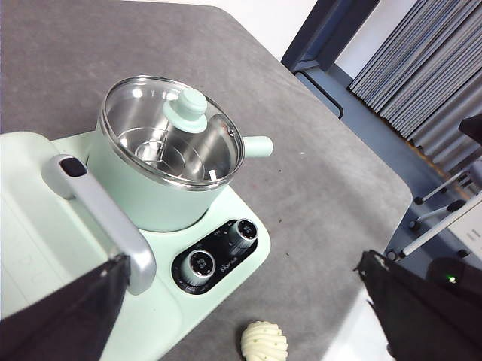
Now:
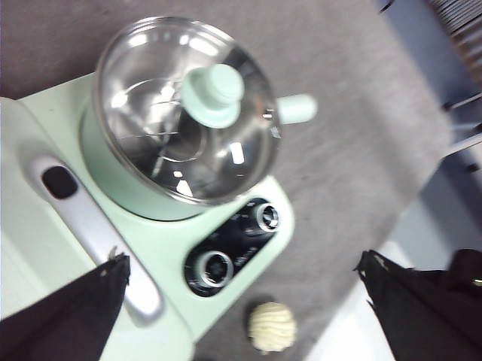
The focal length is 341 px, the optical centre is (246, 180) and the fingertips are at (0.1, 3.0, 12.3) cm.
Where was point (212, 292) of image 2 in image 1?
[200, 291]
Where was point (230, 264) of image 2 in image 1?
[214, 262]
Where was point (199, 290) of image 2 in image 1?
[187, 288]
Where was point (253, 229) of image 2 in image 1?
[234, 240]
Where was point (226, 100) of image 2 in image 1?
[196, 107]
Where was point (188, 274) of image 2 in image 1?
[176, 275]
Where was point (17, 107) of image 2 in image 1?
[40, 137]
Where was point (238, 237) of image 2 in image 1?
[220, 246]
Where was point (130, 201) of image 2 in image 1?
[132, 209]
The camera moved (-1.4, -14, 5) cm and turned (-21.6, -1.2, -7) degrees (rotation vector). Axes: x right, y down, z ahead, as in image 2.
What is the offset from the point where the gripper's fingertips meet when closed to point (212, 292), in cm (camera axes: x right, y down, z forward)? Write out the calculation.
In image 1: (200, 291)
Lens distortion: small
With the camera's turn undone = (200, 291) rotated by (21.6, 1.2, 7) degrees = (204, 153)
Parallax in y = 153 − 292 = -139 px
Pixels from centre = 153 − 180 = -27 px
Depth = (focal length × move down − pixels from centre × move ahead) ÷ parallax = (341 × (-14) − (-27) × 5) ÷ (-139) = (-4774 − (-135)) ÷ (-139) = -4639 ÷ (-139) = 33.4 cm
Right of the camera = (x − centre x) × depth ÷ focal length = (212 − 246) × 33.4 ÷ 341 = -3.3 cm
Down from the camera = (y − centre y) × depth ÷ focal length = (292 − 180) × 33.4 ÷ 341 = 11.0 cm
Offset = (right, down, depth) − fingertips = (-3.3, 11.0, 33.4) − (0.1, 3.0, 12.3) = (-3.4, 8.0, 21.1) cm
Between the fingers? no
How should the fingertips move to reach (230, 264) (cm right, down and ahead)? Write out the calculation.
In image 1: (214, 262)
Lens distortion: small
With the camera's turn undone = (214, 262) rotated by (21.6, 1.2, 7) degrees = (220, 128)
Parallax in y = 128 − 264 = -136 px
Pixels from centre = 128 − 180 = -52 px
Depth = (focal length × move down − pixels from centre × move ahead) ÷ parallax = (341 × (-14) − (-52) × 5) ÷ (-136) = (-4774 − (-260)) ÷ (-136) = -4514 ÷ (-136) = 33.2 cm
Right of the camera = (x − centre x) × depth ÷ focal length = (230 − 246) × 33.2 ÷ 341 = -1.6 cm
Down from the camera = (y − centre y) × depth ÷ focal length = (264 − 180) × 33.2 ÷ 341 = 8.2 cm
Offset = (right, down, depth) − fingertips = (-1.6, 8.2, 33.2) − (0.1, 3.0, 12.3) = (-1.7, 5.2, 20.9) cm
Between the fingers? no
